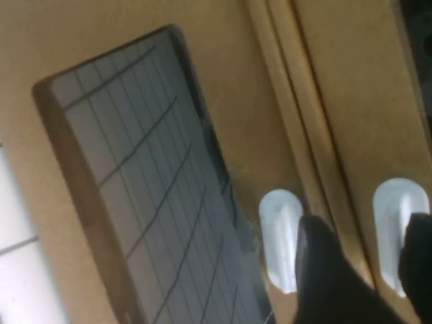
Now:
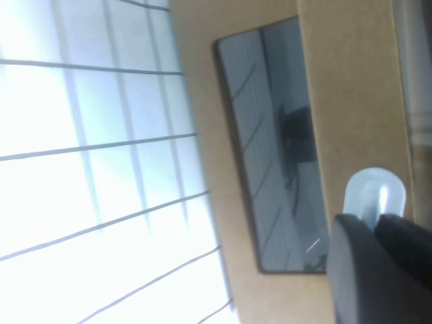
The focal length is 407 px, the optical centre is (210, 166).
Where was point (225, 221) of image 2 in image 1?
out of view
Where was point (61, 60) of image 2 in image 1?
out of view
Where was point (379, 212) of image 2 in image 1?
moved
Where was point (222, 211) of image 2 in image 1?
out of view
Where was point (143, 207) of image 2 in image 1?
out of view
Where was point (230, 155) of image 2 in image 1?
[91, 265]
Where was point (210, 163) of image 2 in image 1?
[65, 279]
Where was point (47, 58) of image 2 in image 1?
out of view
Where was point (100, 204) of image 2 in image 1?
out of view
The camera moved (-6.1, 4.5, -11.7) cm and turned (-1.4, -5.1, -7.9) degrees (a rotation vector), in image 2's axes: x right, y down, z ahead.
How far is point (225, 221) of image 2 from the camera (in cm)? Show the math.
Same point in image 1: out of view, so can't triangulate
Depth: about 33.4 cm
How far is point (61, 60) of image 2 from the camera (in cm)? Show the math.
Same point in image 1: out of view, so can't triangulate
Depth: about 24.7 cm
